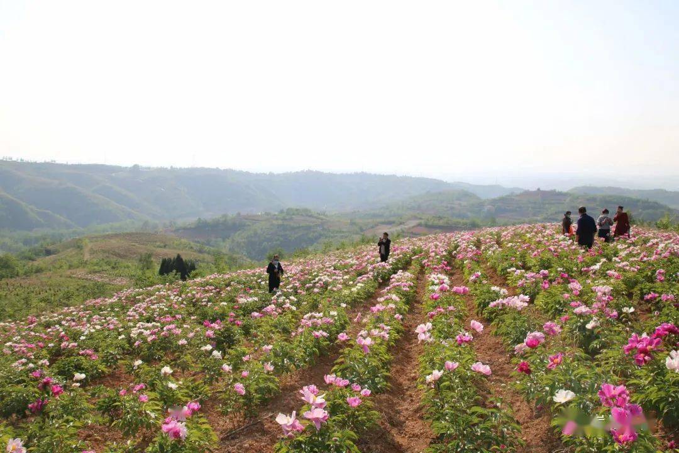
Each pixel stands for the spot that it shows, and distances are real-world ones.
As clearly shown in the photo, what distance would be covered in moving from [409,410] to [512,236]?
15.9 meters

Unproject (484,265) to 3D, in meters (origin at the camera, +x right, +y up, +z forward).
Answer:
(5.99, -1.60, 15.43)

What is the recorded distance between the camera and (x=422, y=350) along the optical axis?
27.1 ft

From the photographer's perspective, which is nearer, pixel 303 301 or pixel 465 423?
pixel 465 423

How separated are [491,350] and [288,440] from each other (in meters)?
5.13

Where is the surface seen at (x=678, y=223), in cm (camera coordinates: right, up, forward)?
(1920, 16, 2112)

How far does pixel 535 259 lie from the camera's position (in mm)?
12078

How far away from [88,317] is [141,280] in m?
13.3

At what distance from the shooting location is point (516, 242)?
1689cm

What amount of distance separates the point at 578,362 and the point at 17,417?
892 centimetres

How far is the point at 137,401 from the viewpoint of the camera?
531 centimetres

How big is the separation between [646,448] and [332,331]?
5838mm

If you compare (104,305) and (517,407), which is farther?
(104,305)

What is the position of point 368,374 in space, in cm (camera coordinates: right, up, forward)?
(47, -240, 605)

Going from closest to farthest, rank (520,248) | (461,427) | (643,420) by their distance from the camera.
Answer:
(643,420) → (461,427) → (520,248)

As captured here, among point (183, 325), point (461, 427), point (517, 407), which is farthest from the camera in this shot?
point (183, 325)

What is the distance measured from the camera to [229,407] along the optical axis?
5.75 meters

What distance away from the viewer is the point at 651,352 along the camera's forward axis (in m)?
4.21

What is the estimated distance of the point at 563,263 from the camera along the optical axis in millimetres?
10719

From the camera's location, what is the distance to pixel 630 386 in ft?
15.7

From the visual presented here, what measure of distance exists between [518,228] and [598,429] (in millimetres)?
21789

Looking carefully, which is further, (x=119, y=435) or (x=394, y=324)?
(x=394, y=324)

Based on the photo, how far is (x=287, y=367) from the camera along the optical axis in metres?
6.75
